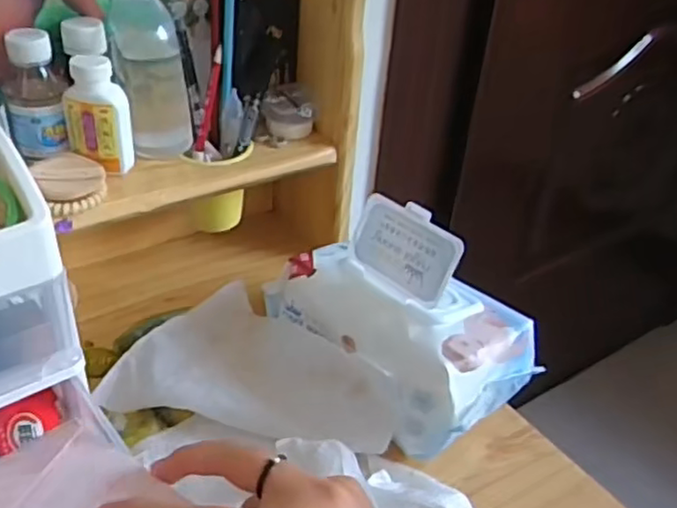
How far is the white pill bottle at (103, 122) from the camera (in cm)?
49.5
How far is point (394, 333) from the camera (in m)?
0.427
